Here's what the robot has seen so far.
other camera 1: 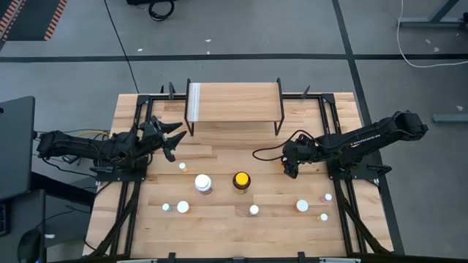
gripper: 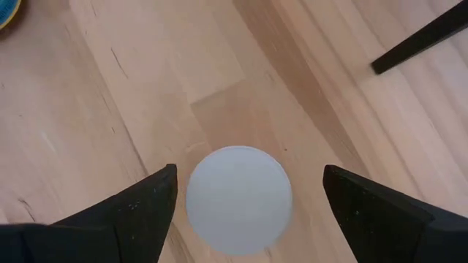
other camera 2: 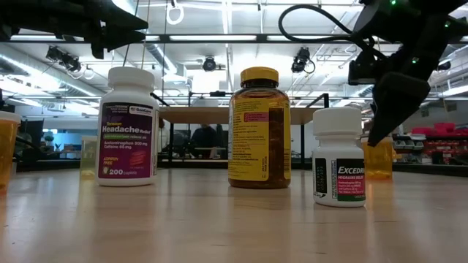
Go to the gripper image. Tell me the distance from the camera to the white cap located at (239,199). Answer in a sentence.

The depth is 10.5 centimeters.

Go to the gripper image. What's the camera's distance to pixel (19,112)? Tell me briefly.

Close to 16.2 centimeters.

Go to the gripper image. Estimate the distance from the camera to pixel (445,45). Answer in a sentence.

The depth is 19.4 centimeters.

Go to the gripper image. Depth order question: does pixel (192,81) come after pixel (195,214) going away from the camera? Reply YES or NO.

YES

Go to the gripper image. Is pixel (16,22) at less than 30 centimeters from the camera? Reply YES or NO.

YES

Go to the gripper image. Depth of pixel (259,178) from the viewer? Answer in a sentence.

I'd say 10.6 centimeters.

